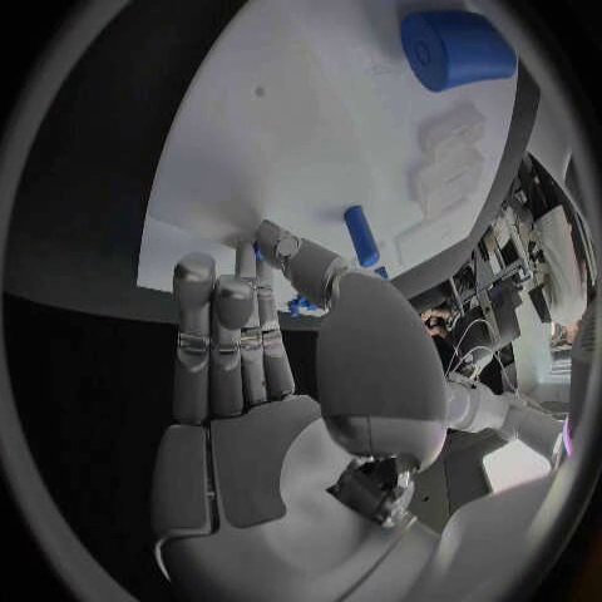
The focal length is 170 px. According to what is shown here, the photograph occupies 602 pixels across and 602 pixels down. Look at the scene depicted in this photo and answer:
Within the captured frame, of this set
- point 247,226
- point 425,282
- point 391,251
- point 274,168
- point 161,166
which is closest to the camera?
point 161,166

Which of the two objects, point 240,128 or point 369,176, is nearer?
point 240,128

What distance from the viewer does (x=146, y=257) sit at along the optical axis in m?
0.11

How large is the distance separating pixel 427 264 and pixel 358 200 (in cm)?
31.2

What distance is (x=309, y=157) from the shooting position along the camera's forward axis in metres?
0.09

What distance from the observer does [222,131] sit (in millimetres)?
61

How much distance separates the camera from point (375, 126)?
0.246 feet

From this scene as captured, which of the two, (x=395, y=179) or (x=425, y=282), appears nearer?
(x=395, y=179)

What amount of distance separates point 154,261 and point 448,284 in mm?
1592

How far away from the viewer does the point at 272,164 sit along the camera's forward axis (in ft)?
0.28

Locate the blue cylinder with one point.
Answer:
(458, 48)

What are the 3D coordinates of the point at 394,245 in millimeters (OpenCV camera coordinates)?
(134, -59, 203)

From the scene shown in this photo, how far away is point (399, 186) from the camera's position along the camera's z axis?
0.386 ft

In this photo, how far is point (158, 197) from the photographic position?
0.246ft

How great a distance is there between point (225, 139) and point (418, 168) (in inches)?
5.64

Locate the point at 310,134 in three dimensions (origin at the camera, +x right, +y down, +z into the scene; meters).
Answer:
(0.008, -0.073, 0.077)

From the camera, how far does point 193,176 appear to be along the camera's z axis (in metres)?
0.07

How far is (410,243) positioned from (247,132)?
23.0cm
